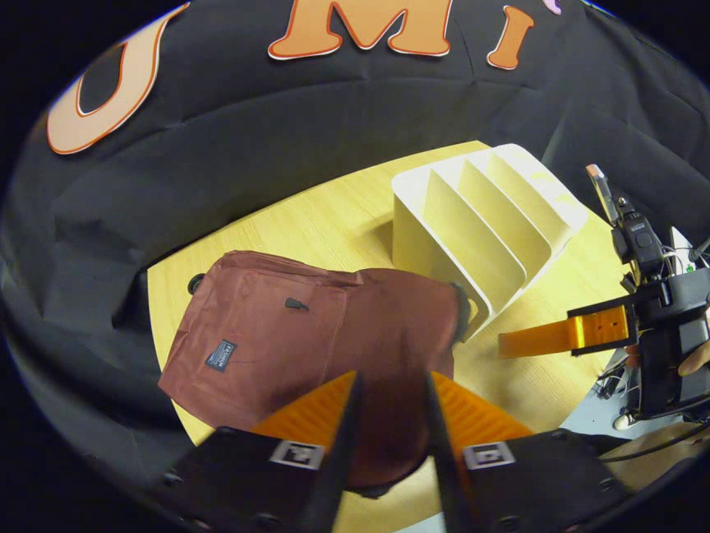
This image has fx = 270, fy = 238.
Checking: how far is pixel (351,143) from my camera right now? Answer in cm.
56.3
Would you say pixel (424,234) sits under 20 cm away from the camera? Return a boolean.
false
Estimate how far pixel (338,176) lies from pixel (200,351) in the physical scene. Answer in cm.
56.7
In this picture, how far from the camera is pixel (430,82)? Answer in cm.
45.6
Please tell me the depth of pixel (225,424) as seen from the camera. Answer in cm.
25.7
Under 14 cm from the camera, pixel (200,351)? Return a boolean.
false
